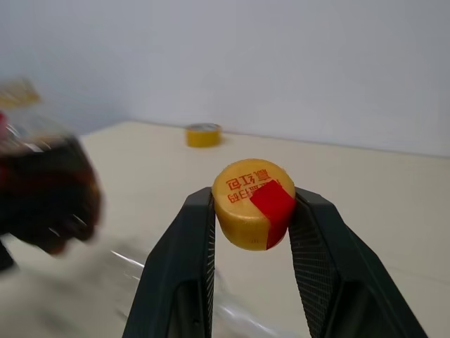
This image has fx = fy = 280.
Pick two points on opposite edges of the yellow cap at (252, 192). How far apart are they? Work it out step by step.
Physical span: about 3.0 cm
Edge pixels: (233, 242), (265, 161)
Span in the image = sqrt((265 - 233)^2 + (242 - 161)^2) = 87 px
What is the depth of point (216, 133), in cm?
66.4
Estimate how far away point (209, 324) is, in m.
0.067
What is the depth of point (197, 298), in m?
0.061
